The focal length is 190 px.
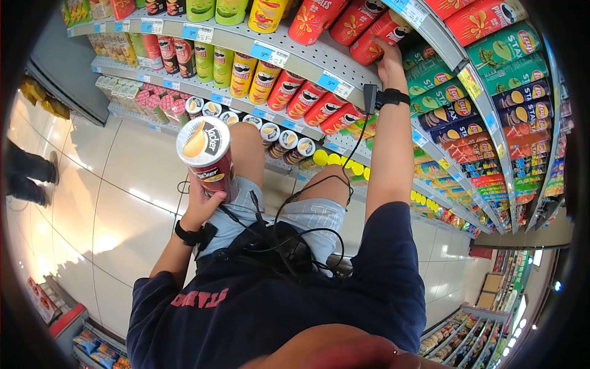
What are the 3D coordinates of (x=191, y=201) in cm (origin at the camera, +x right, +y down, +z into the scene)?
(-20.9, 5.3, 35.4)

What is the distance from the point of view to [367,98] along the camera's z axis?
36.0cm

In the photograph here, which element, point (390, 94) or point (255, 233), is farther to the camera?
point (255, 233)

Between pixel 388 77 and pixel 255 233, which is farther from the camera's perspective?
pixel 255 233

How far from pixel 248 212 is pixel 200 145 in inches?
10.27

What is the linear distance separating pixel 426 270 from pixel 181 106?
2720 mm

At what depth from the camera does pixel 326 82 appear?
381 millimetres

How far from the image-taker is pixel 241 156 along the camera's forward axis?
47.4 cm

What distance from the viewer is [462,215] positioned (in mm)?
1207

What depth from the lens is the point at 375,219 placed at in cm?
29.7

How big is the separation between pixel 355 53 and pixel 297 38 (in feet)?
0.509

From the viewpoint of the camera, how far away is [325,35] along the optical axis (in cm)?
37.3

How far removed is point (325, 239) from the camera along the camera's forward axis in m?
0.525

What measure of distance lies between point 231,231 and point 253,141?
0.802ft

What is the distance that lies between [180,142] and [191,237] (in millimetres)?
235

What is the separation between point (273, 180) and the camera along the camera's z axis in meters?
1.034

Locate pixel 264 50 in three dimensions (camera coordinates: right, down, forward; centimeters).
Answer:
(-5.8, -26.6, 33.2)

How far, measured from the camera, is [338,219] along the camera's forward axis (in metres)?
0.562

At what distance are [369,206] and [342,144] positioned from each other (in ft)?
1.427

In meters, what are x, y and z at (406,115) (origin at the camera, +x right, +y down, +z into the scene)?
(0.230, -0.122, 0.312)
